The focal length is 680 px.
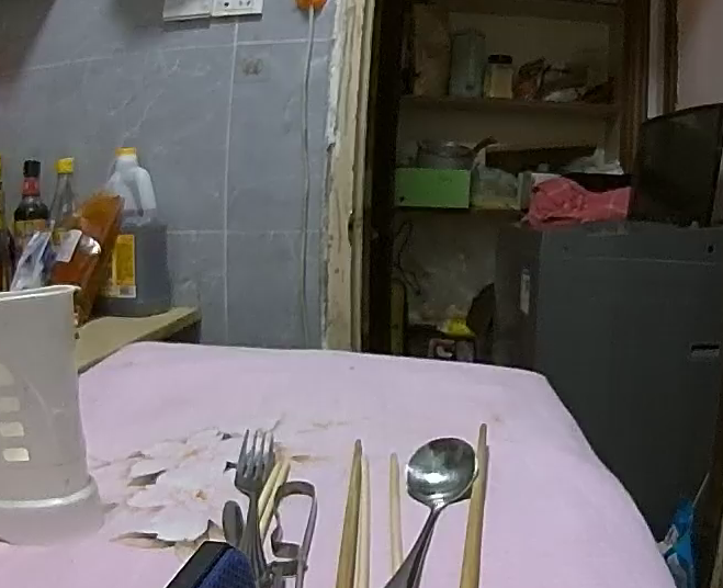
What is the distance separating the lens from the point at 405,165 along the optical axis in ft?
7.199

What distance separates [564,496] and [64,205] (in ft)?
3.131

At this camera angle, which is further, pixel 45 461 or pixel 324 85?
pixel 324 85

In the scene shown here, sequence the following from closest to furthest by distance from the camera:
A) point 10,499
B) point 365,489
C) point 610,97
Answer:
1. point 10,499
2. point 365,489
3. point 610,97

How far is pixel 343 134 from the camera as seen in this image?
1.021 metres

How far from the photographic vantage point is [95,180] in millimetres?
1059

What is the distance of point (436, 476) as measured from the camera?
14.53 inches

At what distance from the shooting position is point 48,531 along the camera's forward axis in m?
0.325

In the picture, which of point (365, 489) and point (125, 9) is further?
point (125, 9)

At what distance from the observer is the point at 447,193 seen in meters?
2.119

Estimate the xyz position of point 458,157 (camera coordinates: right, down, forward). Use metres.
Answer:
(0.304, -0.448, 2.172)

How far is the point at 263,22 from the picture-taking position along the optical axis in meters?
0.998

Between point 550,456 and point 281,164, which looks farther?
point 281,164

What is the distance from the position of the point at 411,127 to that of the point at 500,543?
2.042 m

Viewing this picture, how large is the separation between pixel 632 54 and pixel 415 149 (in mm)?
801

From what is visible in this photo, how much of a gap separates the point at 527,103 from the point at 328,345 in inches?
56.25

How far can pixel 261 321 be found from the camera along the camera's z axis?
3.478 feet

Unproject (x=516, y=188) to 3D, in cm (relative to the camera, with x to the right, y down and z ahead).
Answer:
(49.9, -35.3, 216.8)

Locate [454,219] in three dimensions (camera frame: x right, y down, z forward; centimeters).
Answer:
(30.7, -24.8, 224.0)

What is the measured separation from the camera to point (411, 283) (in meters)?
2.291

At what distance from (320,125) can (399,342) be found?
46.42 inches

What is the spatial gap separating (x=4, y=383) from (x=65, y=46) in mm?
925

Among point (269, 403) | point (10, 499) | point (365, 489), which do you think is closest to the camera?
point (10, 499)
